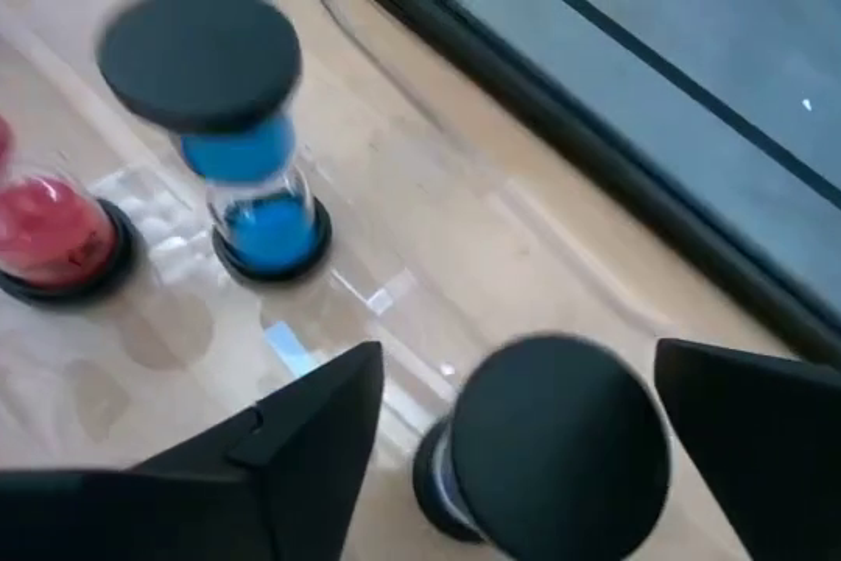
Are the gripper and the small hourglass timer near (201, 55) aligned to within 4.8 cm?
no

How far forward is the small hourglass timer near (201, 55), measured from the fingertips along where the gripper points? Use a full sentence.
Counting only the direction the gripper points, the small hourglass timer near (201, 55) is ahead of the jaw tips by 3.9 cm.

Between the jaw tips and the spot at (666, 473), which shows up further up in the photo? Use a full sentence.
The jaw tips are further up in the photo.

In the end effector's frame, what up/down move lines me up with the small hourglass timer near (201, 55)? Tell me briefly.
Move 6.4 cm up.

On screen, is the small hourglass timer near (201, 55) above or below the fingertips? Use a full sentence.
The small hourglass timer near (201, 55) appears above the fingertips in the picture.

